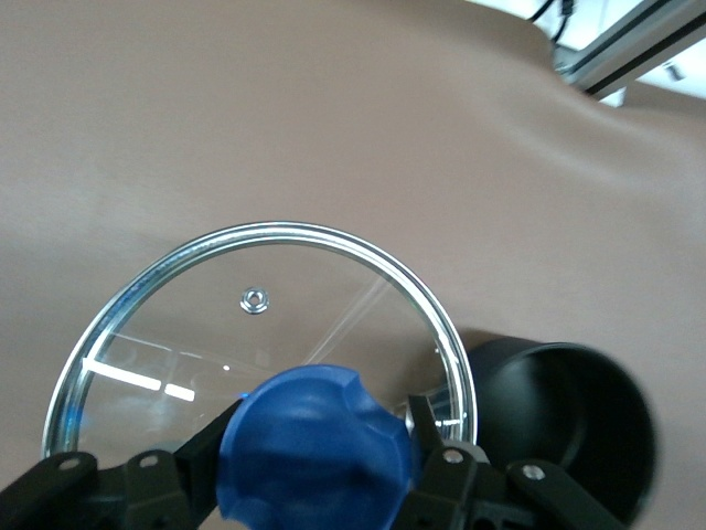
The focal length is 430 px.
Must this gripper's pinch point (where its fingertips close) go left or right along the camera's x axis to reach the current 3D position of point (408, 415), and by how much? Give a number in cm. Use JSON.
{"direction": "right", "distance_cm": 2.9}

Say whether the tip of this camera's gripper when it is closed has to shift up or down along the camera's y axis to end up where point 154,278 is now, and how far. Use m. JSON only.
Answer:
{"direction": "up", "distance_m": 0.059}

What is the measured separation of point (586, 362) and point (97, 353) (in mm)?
353

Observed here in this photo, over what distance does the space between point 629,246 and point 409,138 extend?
0.254 meters

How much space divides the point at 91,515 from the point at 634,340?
1.587 ft

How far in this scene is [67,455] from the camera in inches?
4.20

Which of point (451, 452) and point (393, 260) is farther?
point (393, 260)

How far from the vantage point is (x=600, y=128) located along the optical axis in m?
0.438

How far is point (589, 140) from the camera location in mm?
436

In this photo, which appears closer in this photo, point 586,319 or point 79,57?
point 79,57

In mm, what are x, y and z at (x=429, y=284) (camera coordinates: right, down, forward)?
(69, 14, 405)

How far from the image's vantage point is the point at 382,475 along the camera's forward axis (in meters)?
0.123

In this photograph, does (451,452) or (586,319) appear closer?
(451,452)

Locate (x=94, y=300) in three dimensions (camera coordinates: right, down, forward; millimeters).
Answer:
(-223, 26, 361)

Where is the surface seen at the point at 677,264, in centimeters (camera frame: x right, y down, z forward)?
(33.8, -0.6, 44.6)

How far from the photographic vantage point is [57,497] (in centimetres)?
9.6

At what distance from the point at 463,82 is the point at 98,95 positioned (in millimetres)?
336

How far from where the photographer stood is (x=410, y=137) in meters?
0.409

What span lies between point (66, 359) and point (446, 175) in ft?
1.226

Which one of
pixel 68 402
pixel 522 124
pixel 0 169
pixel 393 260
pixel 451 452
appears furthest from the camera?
pixel 522 124

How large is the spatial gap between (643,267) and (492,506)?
43.2 centimetres

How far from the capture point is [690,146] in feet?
1.486

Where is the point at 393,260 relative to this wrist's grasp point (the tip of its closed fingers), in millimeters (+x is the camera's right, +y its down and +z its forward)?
(28, -67, 39)

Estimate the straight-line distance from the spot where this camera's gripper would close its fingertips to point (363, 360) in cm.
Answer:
22.7

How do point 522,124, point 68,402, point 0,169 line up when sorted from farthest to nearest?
point 522,124 > point 0,169 > point 68,402

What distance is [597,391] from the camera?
0.372 m

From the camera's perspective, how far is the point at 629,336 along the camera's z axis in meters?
0.434
